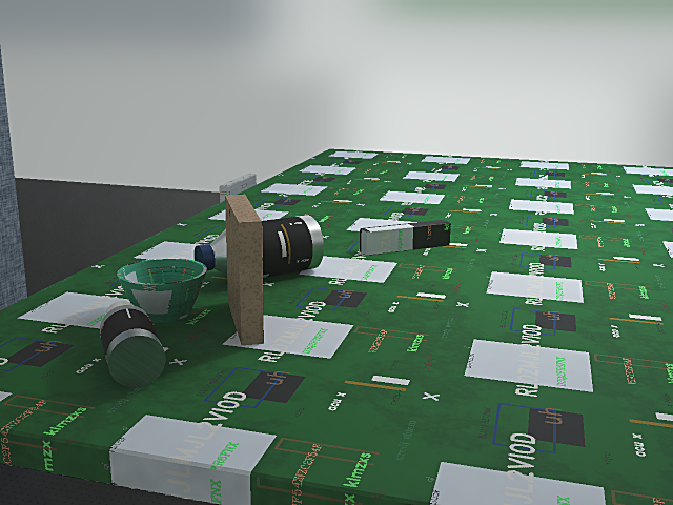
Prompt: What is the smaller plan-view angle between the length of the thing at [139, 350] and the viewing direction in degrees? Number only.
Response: 22

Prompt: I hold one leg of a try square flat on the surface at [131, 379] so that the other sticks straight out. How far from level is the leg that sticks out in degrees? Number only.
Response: 0

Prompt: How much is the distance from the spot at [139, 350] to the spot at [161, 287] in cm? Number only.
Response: 12.3

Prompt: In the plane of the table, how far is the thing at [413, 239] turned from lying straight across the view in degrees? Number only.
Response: 25

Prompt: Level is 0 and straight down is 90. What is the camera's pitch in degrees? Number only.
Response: 16

